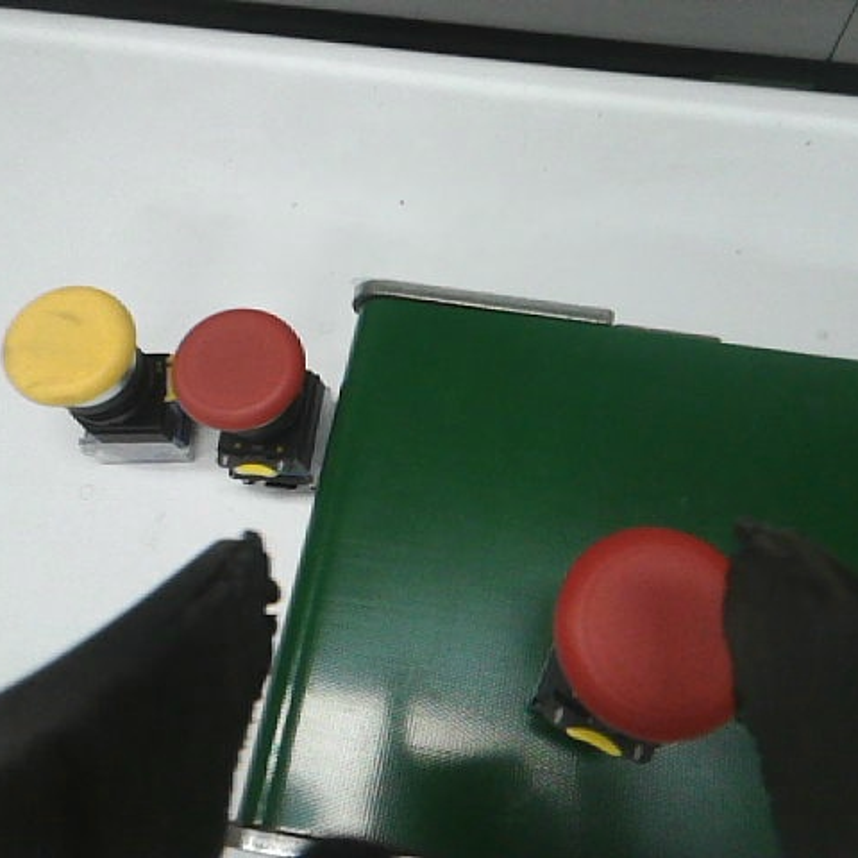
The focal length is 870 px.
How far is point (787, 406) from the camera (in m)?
0.254
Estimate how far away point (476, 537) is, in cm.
24.1
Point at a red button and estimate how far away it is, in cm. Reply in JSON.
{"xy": [640, 630], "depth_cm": 16.5}
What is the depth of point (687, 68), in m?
0.394
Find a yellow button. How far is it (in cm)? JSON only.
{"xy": [72, 340], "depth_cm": 25.7}
